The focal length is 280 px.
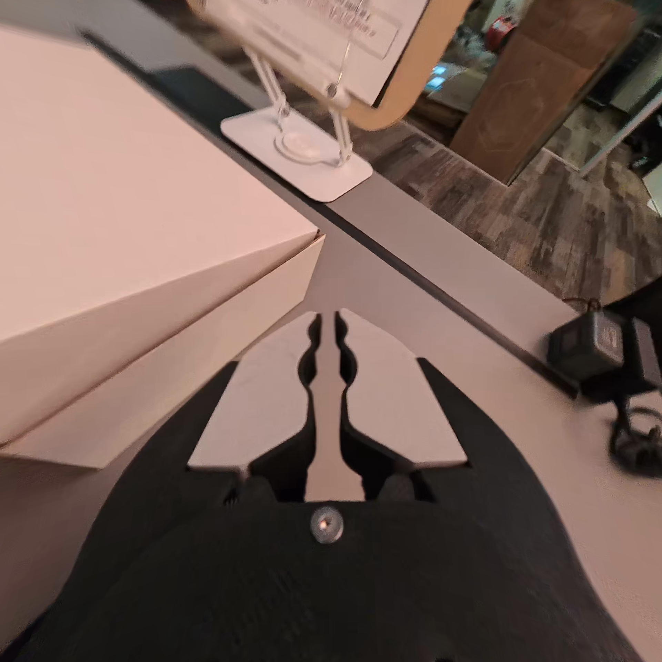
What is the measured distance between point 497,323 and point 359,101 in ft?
1.065

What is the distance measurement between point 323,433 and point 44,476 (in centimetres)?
20.5

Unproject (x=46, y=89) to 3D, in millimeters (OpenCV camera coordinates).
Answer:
(-208, -177, 203)

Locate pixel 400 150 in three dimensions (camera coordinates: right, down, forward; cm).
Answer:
(52.8, -136.8, 210.9)

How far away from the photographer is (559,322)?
428 mm

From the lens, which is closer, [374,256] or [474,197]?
[374,256]

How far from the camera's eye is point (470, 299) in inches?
15.77

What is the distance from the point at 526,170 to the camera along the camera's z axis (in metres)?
2.543

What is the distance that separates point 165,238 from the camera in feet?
0.515

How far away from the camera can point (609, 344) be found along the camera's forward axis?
0.334 meters

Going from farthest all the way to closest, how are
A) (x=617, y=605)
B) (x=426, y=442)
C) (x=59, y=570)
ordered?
(x=617, y=605) > (x=59, y=570) > (x=426, y=442)

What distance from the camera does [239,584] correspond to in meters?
0.043

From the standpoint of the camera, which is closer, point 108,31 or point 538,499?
point 538,499

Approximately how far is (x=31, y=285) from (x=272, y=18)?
0.372m

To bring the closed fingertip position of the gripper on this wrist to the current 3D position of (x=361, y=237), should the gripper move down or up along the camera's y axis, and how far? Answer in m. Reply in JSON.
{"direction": "up", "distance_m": 0.130}

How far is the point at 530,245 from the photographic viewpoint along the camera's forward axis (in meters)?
1.907

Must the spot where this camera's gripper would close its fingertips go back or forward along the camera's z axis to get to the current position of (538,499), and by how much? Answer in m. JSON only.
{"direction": "back", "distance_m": 0.088}

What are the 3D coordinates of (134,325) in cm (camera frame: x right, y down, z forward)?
(-9.9, -0.3, 14.0)

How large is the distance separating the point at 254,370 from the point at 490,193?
8.635ft

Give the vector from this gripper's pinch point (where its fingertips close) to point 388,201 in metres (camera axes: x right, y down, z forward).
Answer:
(0.098, -0.211, 0.323)

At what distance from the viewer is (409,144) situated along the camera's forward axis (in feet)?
7.217

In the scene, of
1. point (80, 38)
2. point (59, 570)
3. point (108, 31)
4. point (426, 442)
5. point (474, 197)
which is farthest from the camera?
point (474, 197)

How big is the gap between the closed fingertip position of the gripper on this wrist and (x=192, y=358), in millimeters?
123

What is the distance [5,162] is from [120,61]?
0.505 meters

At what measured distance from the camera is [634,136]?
356.2cm

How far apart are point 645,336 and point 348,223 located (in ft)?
1.336

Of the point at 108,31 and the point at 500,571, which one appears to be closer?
the point at 500,571
